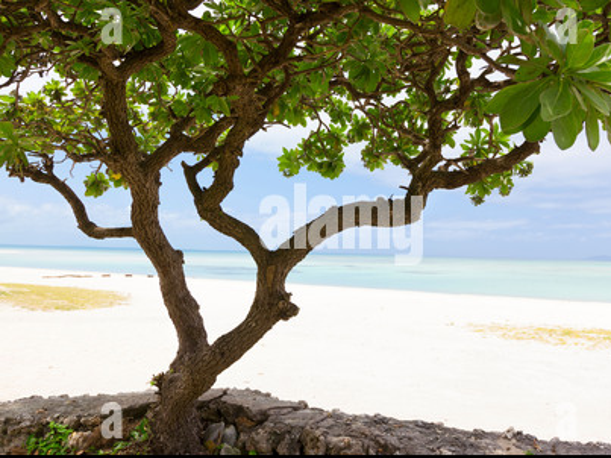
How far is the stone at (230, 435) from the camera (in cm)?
331.0
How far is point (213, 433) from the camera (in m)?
3.32
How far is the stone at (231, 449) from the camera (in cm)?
315.4
